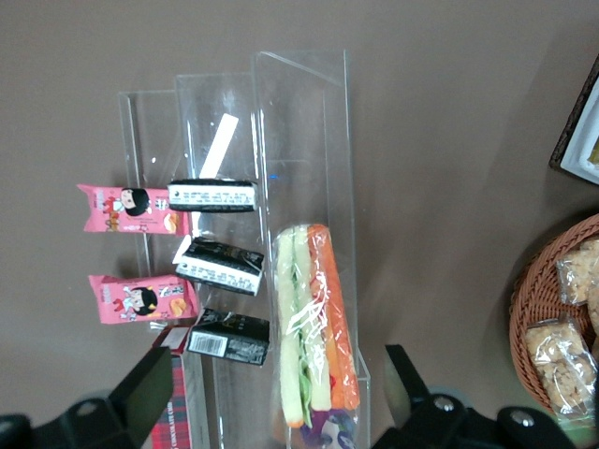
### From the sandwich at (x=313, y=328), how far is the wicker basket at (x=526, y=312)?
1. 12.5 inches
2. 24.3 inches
1

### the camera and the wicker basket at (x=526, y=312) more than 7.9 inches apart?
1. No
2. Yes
2

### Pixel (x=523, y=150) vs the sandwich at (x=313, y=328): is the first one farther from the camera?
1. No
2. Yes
2

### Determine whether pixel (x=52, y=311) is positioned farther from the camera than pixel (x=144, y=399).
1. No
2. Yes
2

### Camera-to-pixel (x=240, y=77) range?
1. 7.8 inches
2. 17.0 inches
2

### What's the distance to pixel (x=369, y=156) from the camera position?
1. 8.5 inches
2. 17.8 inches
2

